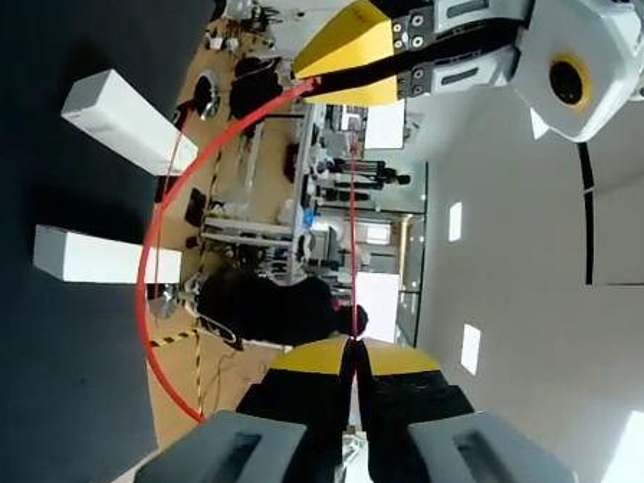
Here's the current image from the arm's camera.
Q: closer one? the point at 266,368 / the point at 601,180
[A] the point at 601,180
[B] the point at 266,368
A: A
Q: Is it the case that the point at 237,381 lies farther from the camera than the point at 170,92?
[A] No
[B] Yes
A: B
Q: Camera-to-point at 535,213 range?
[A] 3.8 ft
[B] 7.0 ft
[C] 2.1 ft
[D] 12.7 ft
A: B
